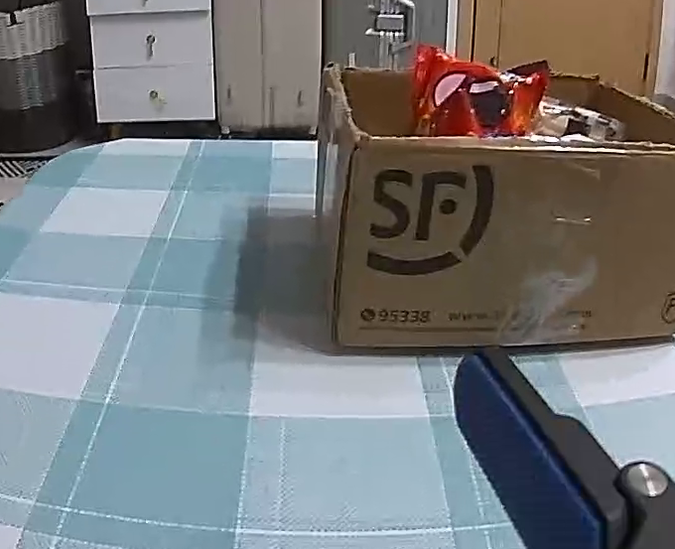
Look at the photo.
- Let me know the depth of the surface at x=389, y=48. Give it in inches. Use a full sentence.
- From the viewpoint of this photo, the surface at x=389, y=48 is 67.4 inches away.
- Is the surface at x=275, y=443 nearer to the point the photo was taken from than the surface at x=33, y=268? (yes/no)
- Yes.
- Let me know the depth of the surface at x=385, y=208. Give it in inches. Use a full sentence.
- The estimated depth of the surface at x=385, y=208 from the camera is 10.3 inches.
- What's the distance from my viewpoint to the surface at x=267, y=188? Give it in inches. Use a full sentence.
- The z-distance from the camera to the surface at x=267, y=188 is 19.0 inches.
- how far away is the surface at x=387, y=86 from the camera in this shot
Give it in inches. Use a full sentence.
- The surface at x=387, y=86 sits 15.4 inches from the camera.
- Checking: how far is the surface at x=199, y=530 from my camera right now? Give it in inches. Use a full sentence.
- The surface at x=199, y=530 appears at a camera distance of 8.4 inches.
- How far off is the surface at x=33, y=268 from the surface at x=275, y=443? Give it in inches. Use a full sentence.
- The Euclidean distance from the surface at x=275, y=443 to the surface at x=33, y=268 measures 8.0 inches.
